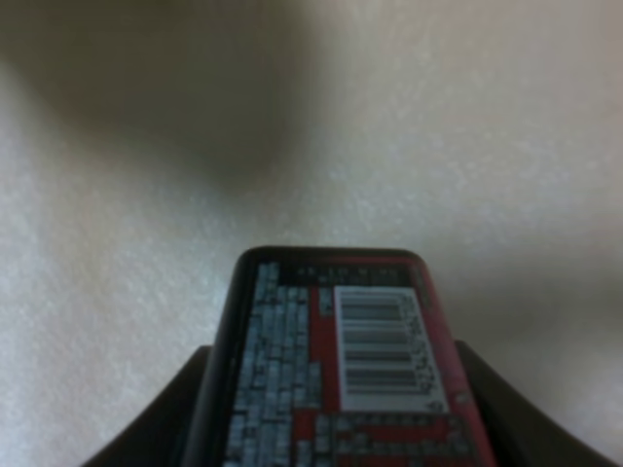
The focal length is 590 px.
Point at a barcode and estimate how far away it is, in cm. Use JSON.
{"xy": [387, 369], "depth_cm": 8.9}
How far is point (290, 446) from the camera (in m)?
0.08
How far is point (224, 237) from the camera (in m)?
0.15
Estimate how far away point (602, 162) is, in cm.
15.3
